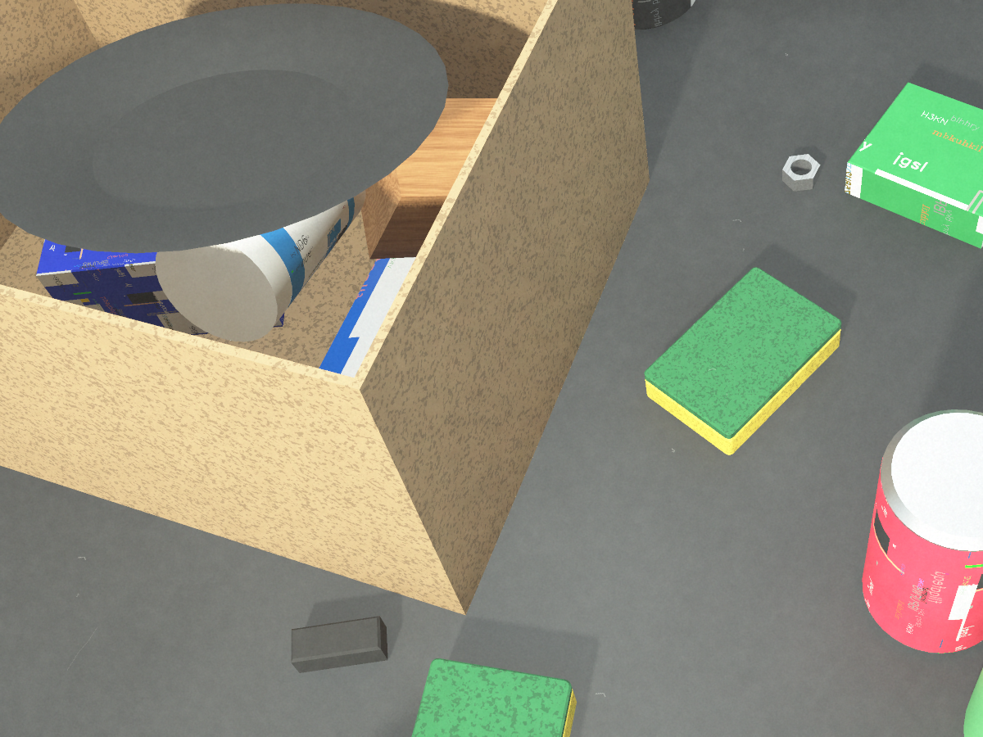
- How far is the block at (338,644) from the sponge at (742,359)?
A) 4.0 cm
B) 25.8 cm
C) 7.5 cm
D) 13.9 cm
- B) 25.8 cm
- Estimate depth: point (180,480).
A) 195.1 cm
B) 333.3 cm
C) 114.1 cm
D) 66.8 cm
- D) 66.8 cm
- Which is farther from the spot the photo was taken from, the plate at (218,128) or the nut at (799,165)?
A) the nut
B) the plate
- A) the nut
